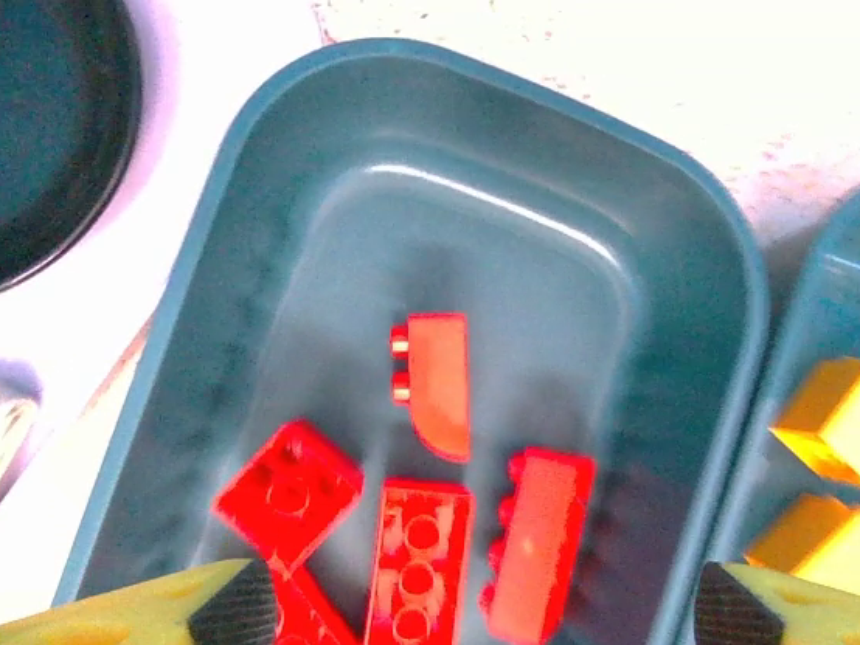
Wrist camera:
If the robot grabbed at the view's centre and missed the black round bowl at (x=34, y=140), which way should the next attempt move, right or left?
left
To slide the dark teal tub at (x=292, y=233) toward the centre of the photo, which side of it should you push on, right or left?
left
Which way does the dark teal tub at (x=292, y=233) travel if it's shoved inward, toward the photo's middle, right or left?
right
